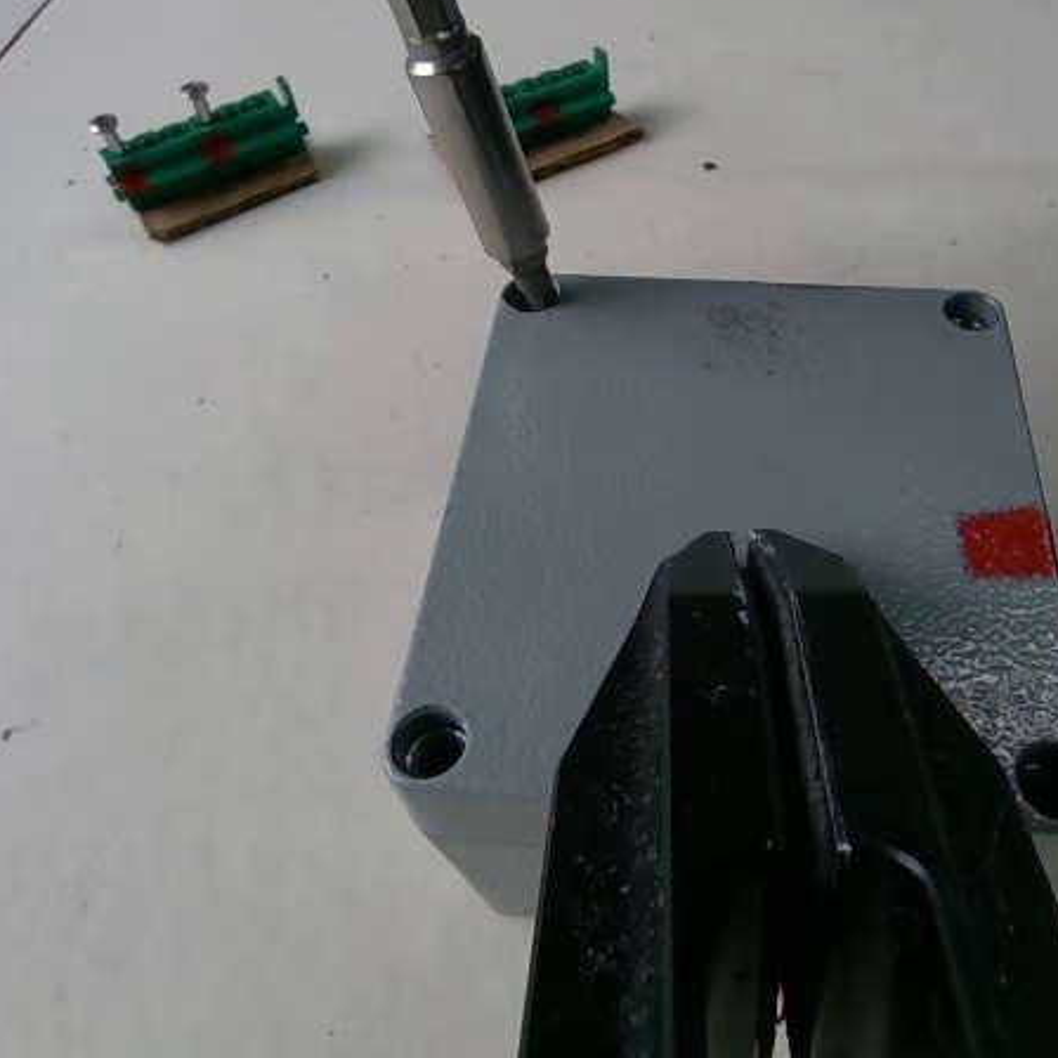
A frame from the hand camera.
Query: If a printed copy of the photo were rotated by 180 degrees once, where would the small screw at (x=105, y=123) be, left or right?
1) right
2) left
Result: 1
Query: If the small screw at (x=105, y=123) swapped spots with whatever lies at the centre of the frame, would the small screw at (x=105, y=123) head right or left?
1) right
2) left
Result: 1
